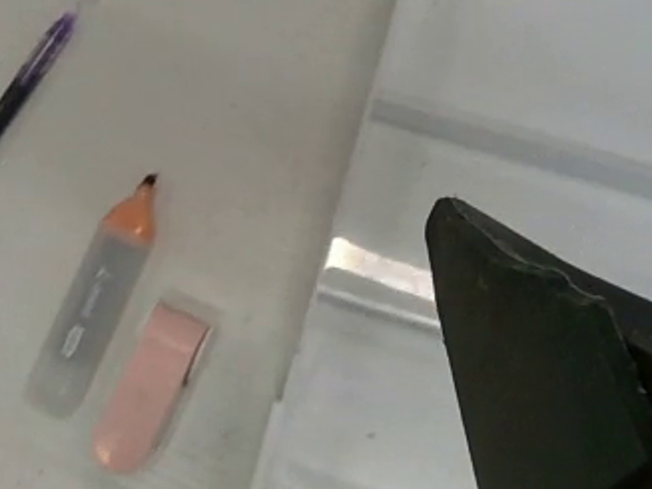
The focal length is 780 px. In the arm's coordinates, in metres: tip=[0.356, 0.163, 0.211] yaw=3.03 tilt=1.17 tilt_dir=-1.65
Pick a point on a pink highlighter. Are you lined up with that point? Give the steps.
Pink highlighter: pixel (142, 406)
Where the gripper would land, going straight down: (255, 292)
Offset right in the image ≈ -0.040 m
Offset up in the image ≈ -0.044 m
Image right, in the arm's axes = (cos(yaw), sin(yaw)) = (cos(3.03), sin(3.03)) = (-0.994, 0.111)
Image up, in the arm's axes = (-sin(yaw), cos(yaw)) = (-0.111, -0.994)
Move = offset right * image right + offset up * image up = -0.040 * (-0.994, 0.111) + (-0.044) * (-0.111, -0.994) = (0.045, 0.039) m
Target = tip + move = (0.356, 0.163) + (0.045, 0.039) = (0.401, 0.202) m
Distance to move = sqrt(0.045^2 + 0.039^2) = 0.060 m
Lined up (within 0.02 m)? 0.060 >= 0.02, so no
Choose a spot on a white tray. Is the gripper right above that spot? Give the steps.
White tray: pixel (559, 32)
Where the gripper would land, going straight down: (255, 292)
Offset right in the image ≈ 0.134 m
Offset up in the image ≈ 0.113 m
Image right, in the arm's axes = (cos(yaw), sin(yaw)) = (cos(3.03), sin(3.03)) = (-0.994, 0.111)
Image up, in the arm's axes = (-sin(yaw), cos(yaw)) = (-0.111, -0.994)
Move = offset right * image right + offset up * image up = 0.134 * (-0.994, 0.111) + 0.113 * (-0.111, -0.994) = (-0.146, -0.097) m
Target = tip + move = (0.356, 0.163) + (-0.146, -0.097) = (0.210, 0.066) m
Distance to move = sqrt((-0.146)^2 + (-0.097)^2) = 0.175 m
Lined up (within 0.02 m)? 0.175 >= 0.02, so no
